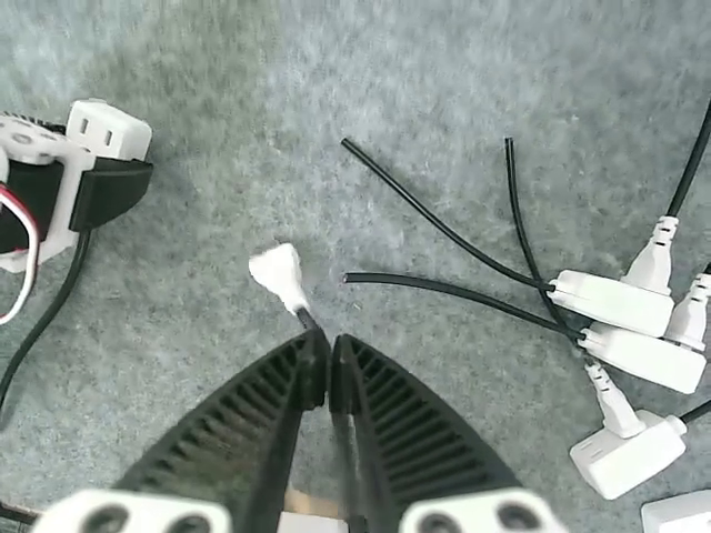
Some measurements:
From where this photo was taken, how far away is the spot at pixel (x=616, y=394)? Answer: The depth is 26.0 centimeters.
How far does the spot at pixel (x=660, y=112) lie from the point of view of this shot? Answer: About 26.2 centimeters.
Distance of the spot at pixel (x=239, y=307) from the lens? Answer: About 26.6 centimeters.
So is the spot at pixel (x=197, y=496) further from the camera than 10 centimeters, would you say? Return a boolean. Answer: false
